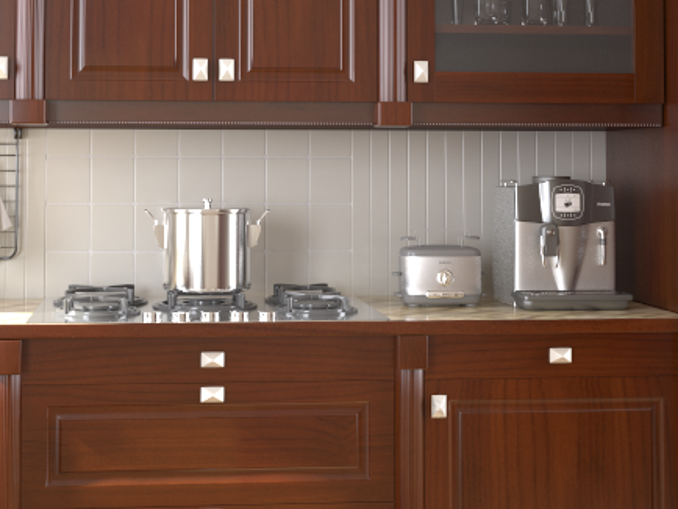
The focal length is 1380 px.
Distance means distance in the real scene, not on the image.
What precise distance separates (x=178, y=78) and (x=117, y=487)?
93 centimetres

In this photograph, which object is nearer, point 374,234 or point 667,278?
point 667,278

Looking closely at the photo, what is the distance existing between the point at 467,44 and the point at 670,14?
0.50 metres

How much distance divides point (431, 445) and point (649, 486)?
52cm

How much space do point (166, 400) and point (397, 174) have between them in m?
0.99

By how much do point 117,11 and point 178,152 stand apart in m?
0.58

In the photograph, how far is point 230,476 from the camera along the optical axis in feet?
10.3

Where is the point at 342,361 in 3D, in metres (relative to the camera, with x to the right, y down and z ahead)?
(0.01, 0.24, 3.16)

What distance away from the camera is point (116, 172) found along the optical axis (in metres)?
3.64

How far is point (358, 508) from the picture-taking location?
319 centimetres

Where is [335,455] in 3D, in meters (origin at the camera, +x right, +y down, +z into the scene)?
(-0.01, 0.45, 3.17)

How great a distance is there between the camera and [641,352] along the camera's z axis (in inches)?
128

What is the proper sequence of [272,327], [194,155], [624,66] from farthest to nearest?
[194,155] > [624,66] > [272,327]

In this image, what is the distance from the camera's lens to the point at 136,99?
318 centimetres

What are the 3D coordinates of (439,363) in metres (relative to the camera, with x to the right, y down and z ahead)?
(0.23, 0.24, 3.19)

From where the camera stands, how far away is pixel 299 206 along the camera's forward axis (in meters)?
3.71

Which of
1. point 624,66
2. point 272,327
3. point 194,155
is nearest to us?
point 272,327

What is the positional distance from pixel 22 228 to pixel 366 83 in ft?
3.36

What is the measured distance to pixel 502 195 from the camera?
3.54m

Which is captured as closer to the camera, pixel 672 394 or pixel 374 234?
pixel 672 394

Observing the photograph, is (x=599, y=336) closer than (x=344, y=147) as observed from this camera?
Yes

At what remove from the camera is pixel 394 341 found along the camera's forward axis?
3.18 meters

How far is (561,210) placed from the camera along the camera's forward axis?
3.42m
